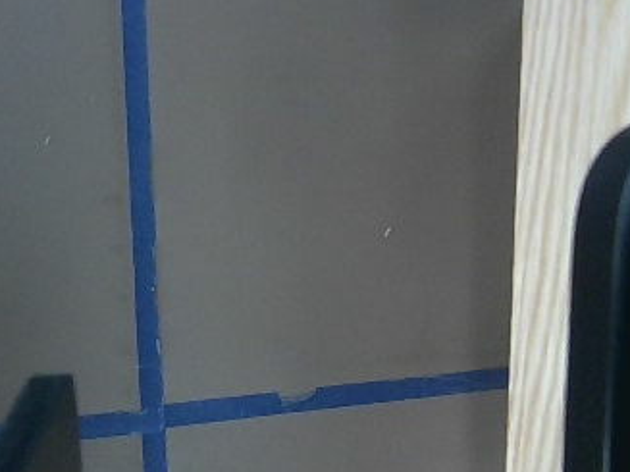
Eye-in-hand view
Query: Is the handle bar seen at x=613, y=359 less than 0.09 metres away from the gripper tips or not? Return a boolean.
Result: True
